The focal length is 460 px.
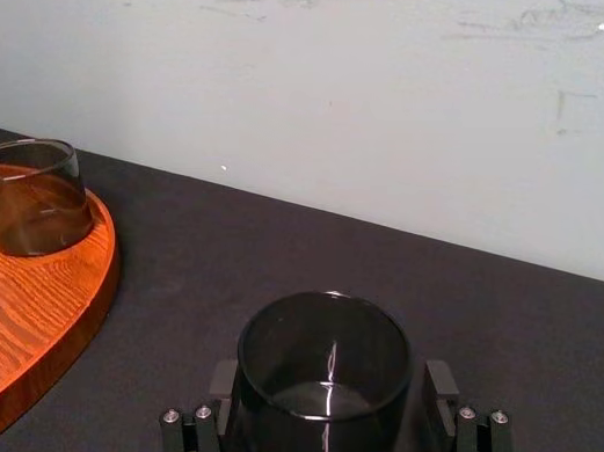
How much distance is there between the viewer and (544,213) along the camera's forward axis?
0.316m

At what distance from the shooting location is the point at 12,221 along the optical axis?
304 millimetres

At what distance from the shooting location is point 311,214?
1.278 ft

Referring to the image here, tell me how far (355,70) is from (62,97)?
12.89 inches

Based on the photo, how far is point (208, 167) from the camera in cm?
43.6

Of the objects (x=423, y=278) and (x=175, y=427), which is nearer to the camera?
(x=175, y=427)

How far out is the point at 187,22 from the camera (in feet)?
1.233

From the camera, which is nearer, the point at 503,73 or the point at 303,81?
the point at 503,73

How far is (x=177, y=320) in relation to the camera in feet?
0.898

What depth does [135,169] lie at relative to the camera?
0.468m

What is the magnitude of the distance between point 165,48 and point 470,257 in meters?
0.306

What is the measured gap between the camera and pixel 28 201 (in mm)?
301

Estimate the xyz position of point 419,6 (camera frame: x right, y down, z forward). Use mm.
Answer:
(75, -142, 294)

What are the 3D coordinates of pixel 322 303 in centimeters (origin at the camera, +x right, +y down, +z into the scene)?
(0.9, 3.4, 19.9)

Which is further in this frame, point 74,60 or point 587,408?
point 74,60

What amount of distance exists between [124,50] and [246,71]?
12.9 cm

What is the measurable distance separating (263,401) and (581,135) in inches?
10.13
